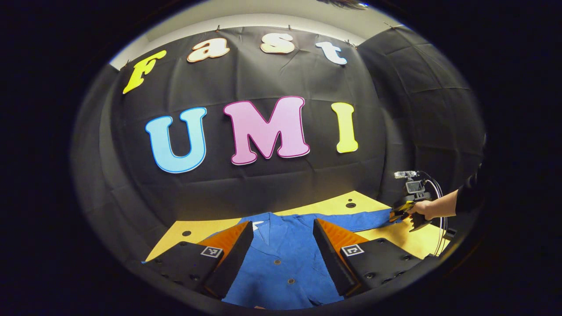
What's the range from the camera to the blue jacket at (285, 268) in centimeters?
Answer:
32.2cm.
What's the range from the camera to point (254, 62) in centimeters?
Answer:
53.1cm.
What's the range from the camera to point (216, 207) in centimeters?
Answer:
63.9cm.
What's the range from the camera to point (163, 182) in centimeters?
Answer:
52.1cm.
